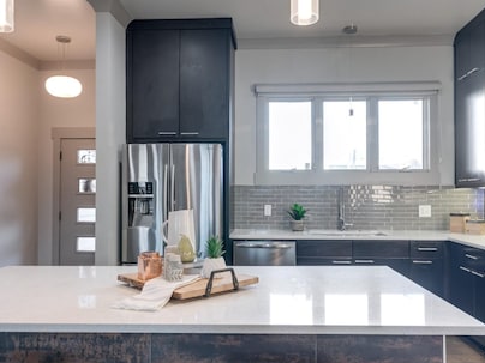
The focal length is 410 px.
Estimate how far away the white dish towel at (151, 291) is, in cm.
147.9
